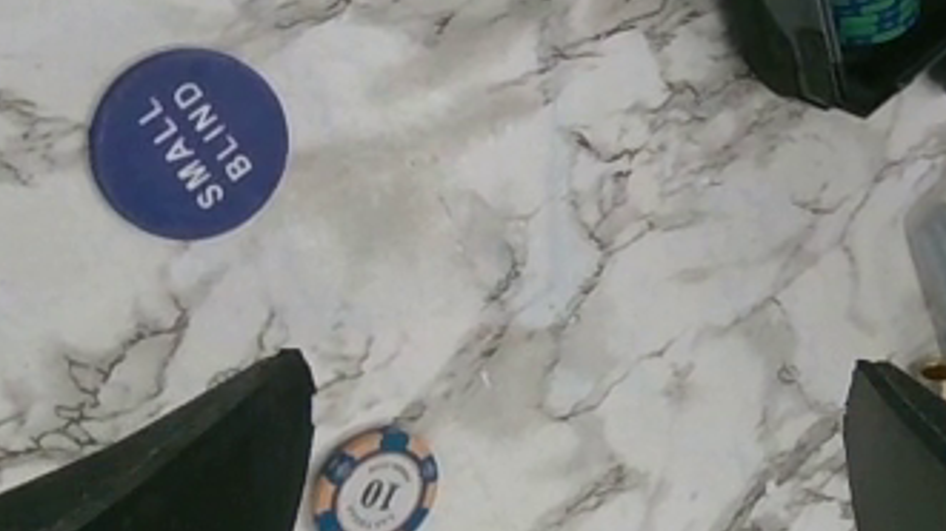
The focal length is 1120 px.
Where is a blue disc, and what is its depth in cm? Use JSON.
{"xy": [190, 132], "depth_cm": 27.3}
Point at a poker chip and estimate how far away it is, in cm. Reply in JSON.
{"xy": [378, 478], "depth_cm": 33.3}
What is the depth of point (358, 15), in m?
0.30
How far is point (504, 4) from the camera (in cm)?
32.3
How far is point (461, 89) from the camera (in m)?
0.32
